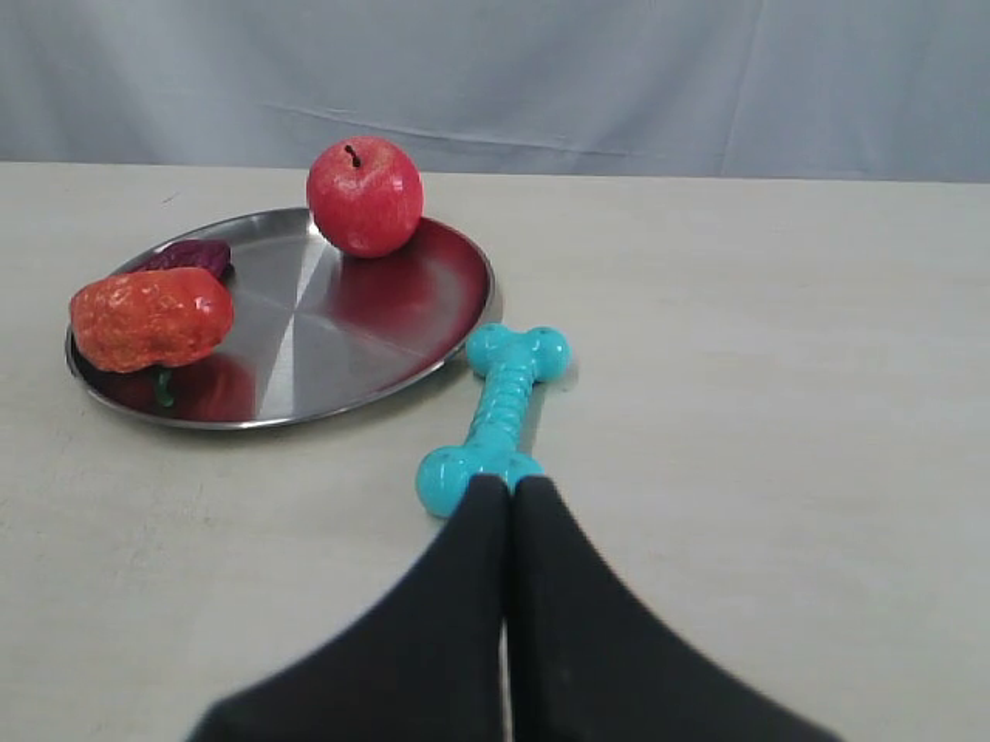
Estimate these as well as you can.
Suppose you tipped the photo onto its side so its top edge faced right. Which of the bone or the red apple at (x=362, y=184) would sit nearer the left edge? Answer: The bone.
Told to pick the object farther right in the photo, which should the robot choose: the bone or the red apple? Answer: The bone.
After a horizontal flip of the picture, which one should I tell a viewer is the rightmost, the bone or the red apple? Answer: The red apple.
